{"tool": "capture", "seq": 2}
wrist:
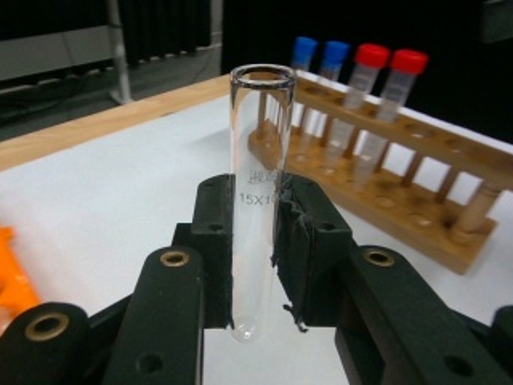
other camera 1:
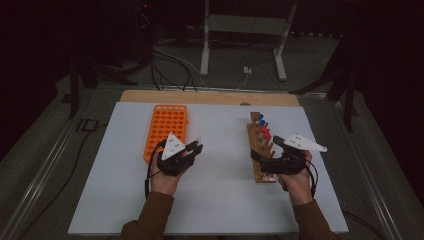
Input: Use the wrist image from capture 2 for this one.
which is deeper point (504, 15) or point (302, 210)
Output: point (504, 15)
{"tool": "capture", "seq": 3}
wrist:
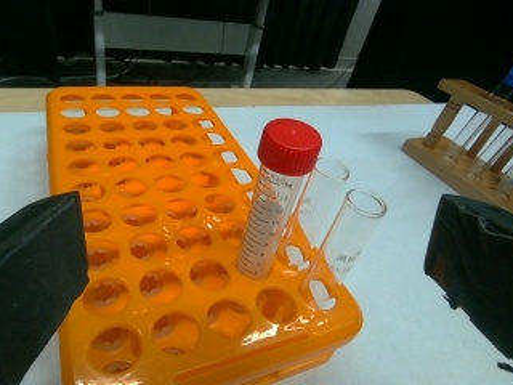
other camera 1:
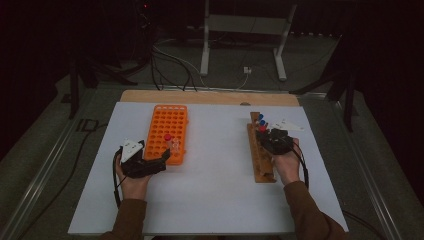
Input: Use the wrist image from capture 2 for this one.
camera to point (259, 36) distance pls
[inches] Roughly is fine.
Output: 52
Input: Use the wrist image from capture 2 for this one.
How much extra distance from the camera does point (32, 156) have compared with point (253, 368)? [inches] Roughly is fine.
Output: 7
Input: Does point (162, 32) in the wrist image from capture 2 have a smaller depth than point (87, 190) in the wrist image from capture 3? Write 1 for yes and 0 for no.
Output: 0
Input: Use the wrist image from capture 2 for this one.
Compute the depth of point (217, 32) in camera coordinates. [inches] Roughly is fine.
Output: 102
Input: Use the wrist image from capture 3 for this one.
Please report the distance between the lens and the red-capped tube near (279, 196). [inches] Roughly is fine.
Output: 5
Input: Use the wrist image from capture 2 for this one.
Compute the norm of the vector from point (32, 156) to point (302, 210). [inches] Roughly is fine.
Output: 15
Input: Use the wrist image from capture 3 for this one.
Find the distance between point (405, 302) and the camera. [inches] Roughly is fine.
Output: 9
